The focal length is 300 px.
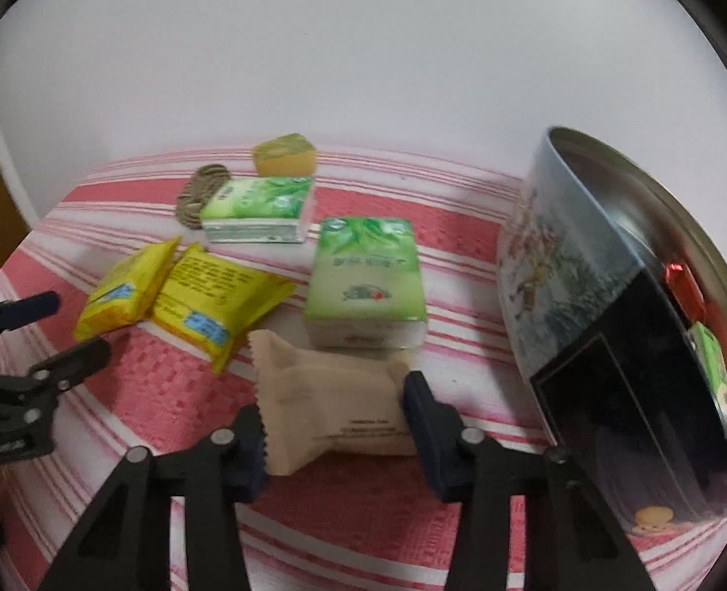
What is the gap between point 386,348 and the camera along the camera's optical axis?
0.475 ft

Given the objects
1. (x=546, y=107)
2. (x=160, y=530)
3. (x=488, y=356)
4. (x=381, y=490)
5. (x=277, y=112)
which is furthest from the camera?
(x=277, y=112)

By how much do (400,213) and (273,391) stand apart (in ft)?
0.57

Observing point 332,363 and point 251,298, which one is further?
point 251,298

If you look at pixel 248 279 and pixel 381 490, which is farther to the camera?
pixel 248 279

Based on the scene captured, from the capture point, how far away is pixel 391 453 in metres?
0.10

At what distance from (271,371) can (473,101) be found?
33.0 cm

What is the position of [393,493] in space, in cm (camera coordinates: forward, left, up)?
(10.0, -1.3, -8.0)

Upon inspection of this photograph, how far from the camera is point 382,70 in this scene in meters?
0.26

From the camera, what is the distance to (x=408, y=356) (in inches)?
5.64

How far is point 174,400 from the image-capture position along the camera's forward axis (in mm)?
126

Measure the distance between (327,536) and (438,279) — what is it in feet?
0.49

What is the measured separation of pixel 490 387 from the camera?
130mm

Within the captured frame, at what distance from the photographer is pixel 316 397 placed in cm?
10.1

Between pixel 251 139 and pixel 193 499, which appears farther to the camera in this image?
pixel 251 139

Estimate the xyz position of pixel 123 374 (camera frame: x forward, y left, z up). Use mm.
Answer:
(133, 147, -47)

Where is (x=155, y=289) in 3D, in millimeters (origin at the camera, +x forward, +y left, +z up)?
(159, 135, 6)

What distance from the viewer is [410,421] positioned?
98 mm

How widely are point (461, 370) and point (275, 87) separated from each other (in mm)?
379

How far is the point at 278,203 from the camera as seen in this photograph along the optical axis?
0.19 metres

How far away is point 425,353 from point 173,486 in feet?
0.40

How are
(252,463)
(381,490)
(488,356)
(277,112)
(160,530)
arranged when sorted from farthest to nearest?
1. (277,112)
2. (488,356)
3. (381,490)
4. (252,463)
5. (160,530)

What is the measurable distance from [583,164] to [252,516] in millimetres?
299
